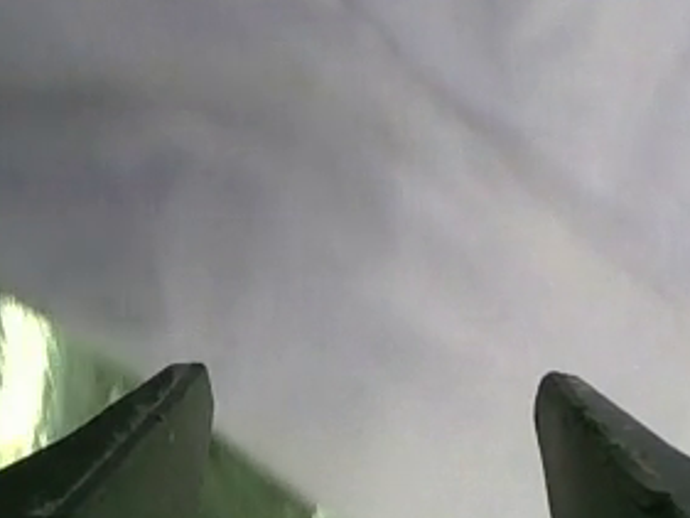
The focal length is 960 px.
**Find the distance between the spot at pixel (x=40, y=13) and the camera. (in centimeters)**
Around 14.8 cm.

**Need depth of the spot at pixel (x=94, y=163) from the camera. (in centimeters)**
About 16.1 cm from the camera.

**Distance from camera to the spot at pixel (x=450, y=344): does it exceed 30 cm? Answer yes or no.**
No

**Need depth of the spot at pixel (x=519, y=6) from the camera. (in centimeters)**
The depth is 18.7 cm.

